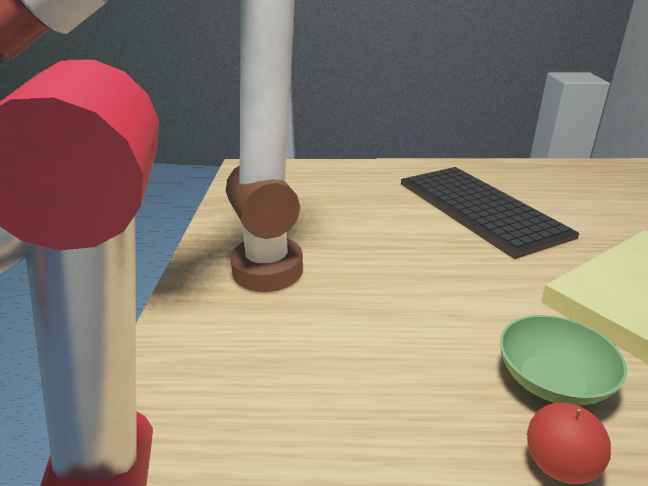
Q: Need depth of the bowl @ [562, 359] from the camera. Use a full sentence.
A: The depth of the bowl @ [562, 359] is 55.9 centimeters.
Q: Need depth of the keyboard @ [490, 212] from the camera. Use a full sentence.
A: The depth of the keyboard @ [490, 212] is 83.6 centimeters.
Q: Need depth of point [603, 260] from the camera. Use a full sentence.
A: The depth of point [603, 260] is 68.4 centimeters.
